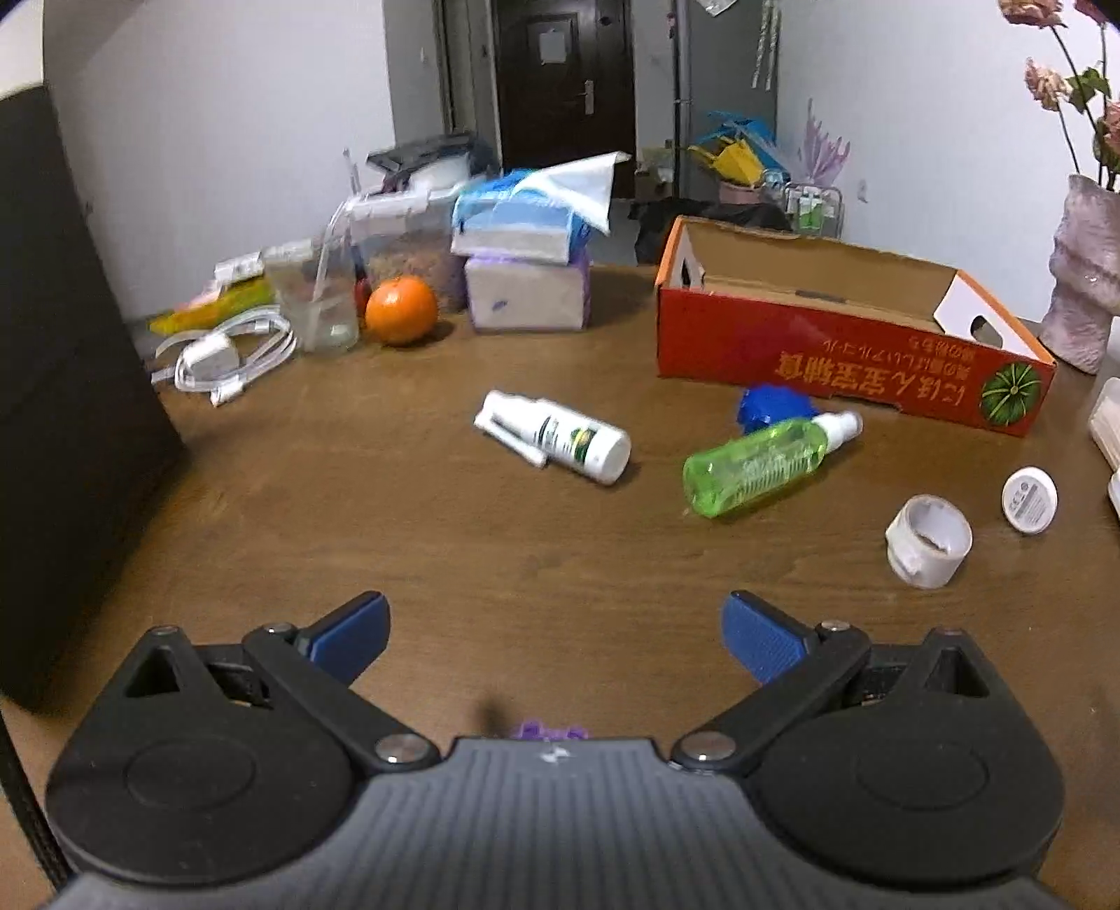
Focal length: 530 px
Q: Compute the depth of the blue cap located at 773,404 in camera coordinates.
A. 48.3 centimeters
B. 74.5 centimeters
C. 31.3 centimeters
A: C
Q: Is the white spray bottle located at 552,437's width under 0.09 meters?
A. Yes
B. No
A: A
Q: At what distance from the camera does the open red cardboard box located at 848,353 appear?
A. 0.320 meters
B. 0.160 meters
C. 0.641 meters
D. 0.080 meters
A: A
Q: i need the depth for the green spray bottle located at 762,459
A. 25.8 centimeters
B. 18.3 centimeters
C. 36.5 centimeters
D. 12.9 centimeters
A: A
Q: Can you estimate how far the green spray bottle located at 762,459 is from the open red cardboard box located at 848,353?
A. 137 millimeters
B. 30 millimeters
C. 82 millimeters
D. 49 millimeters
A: A
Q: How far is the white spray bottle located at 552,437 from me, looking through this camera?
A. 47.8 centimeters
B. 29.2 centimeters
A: B
